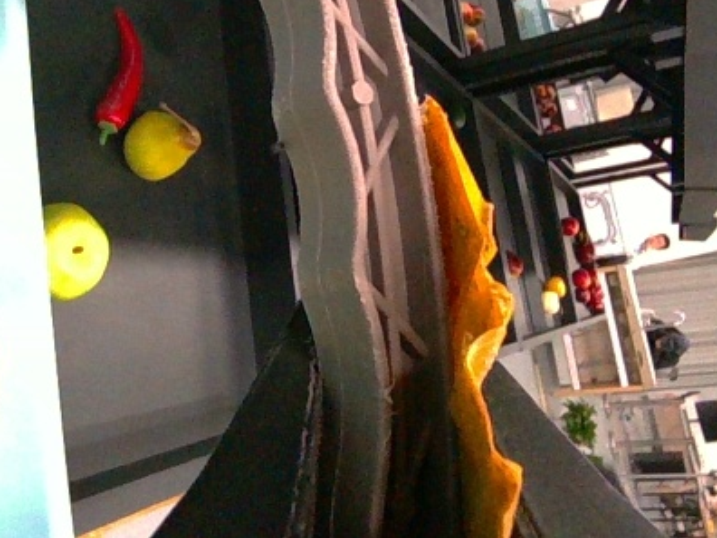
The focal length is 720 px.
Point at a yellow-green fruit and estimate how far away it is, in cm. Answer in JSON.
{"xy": [160, 144], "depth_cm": 72.5}
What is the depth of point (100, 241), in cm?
59.5
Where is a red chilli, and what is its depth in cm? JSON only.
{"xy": [120, 98], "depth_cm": 72.5}
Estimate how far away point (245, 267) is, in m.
0.901
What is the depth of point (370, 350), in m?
0.074
